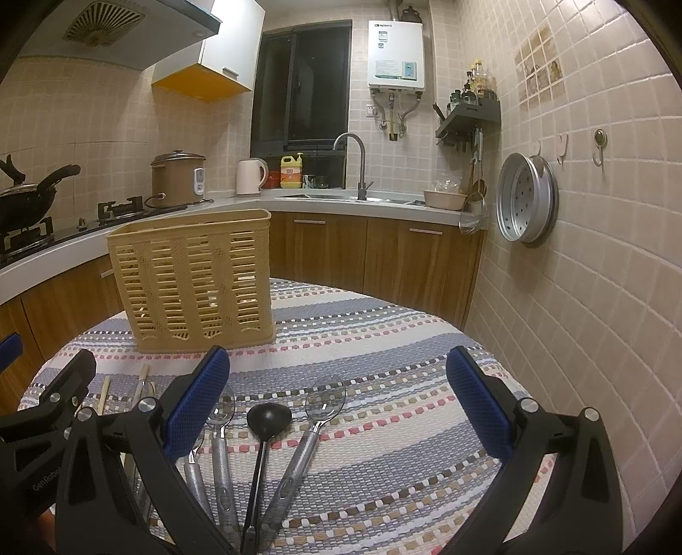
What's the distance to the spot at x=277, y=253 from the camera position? 4.3 ft
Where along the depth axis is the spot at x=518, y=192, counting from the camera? 2.2 ft
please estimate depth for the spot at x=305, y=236 4.1 ft
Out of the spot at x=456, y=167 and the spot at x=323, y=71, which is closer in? the spot at x=456, y=167
